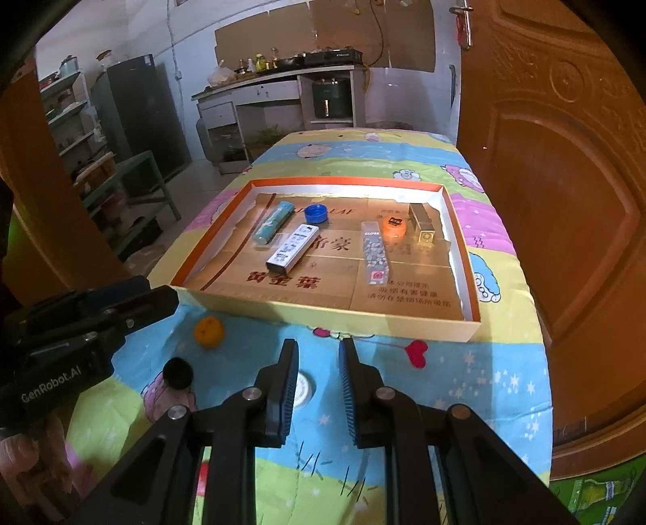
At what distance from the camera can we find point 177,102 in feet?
5.893

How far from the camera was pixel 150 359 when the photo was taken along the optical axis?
0.683 feet

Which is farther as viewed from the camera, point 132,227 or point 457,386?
point 132,227

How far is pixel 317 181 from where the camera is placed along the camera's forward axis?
348 mm

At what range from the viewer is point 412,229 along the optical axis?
0.949 ft

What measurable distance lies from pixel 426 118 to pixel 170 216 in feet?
6.701

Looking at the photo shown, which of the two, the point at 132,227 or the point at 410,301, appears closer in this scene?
the point at 410,301

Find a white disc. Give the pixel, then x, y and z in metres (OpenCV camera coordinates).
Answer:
(303, 390), at (-0.013, 0.080, 0.170)

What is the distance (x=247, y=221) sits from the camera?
0.342m

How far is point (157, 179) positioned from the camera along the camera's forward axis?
120.6 cm

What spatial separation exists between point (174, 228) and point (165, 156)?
139.4cm

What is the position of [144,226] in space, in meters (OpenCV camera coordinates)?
(-1.120, -0.353, 1.253)

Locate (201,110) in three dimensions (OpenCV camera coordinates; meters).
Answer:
(-0.903, -1.301, 1.383)

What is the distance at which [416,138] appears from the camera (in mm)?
546

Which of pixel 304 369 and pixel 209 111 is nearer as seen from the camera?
pixel 304 369

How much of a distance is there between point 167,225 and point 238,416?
5.760ft

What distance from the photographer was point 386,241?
277 mm

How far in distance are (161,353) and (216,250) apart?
14.9 centimetres
